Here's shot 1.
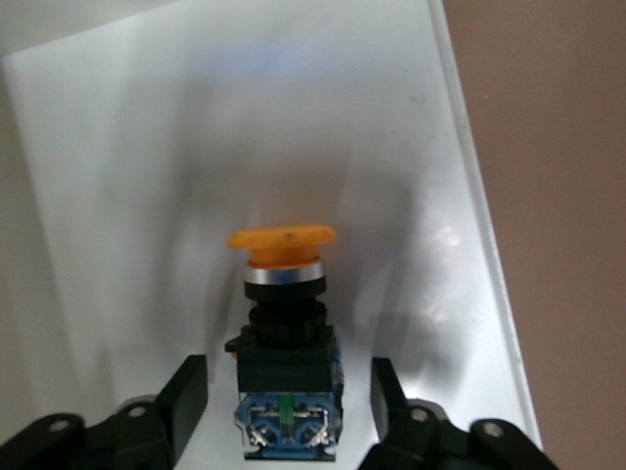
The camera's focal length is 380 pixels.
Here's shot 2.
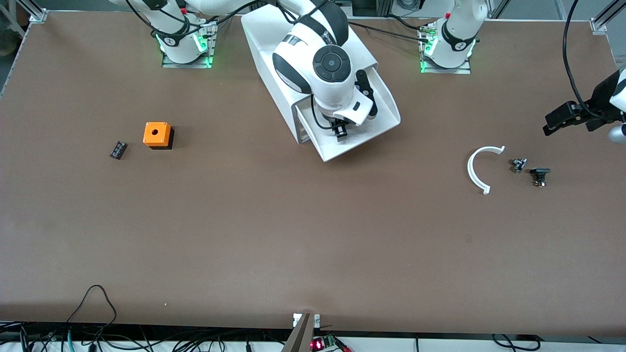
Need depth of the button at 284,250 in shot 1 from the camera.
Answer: 13.1 cm
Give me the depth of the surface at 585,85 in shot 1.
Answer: 22.4 cm
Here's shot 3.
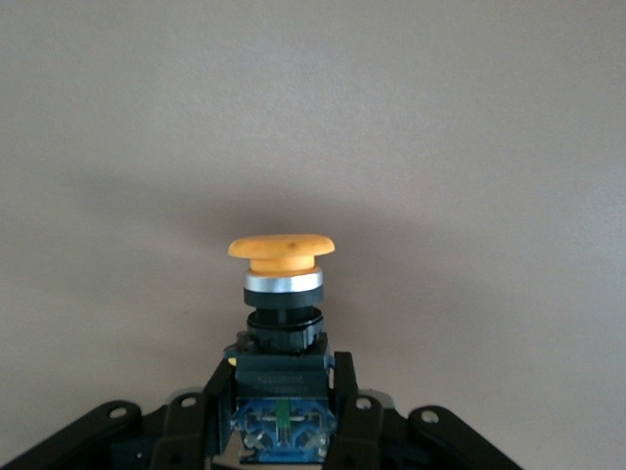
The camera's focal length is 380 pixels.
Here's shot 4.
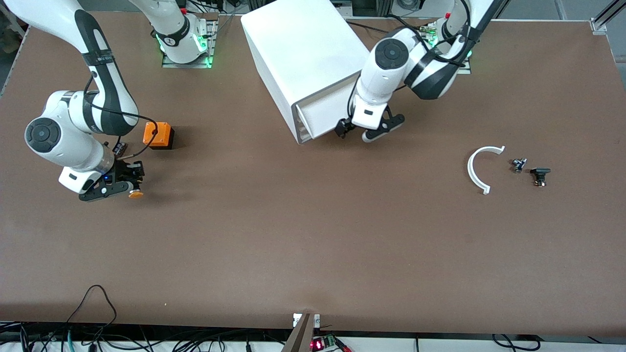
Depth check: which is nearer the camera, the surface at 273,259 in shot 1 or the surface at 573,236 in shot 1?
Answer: the surface at 273,259 in shot 1
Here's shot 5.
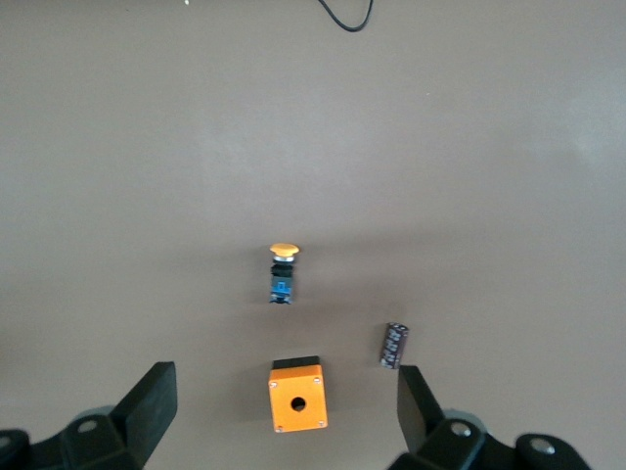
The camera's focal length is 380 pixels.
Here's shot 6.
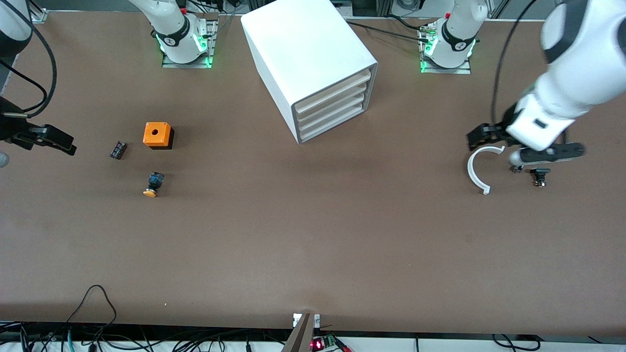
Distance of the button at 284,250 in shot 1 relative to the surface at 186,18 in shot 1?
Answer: 11.1 cm
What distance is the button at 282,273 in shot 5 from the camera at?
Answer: 52.9 cm
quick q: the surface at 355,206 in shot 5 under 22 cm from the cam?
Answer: no
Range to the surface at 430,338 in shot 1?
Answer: 14.9 cm
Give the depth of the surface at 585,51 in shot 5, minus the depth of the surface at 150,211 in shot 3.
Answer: 28.8 cm
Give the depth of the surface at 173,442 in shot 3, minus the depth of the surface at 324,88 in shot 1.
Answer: -5.7 cm
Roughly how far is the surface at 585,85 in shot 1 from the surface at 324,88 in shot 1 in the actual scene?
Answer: 17.6 cm
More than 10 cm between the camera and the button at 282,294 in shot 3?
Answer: yes
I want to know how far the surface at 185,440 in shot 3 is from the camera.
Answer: 9.6 cm
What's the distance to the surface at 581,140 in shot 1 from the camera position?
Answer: 22.0 cm
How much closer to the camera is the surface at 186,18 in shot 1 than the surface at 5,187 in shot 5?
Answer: 36.4 cm
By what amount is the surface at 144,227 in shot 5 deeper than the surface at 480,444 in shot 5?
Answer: 43.8 cm
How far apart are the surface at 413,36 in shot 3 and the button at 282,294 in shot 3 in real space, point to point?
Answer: 18.0 cm
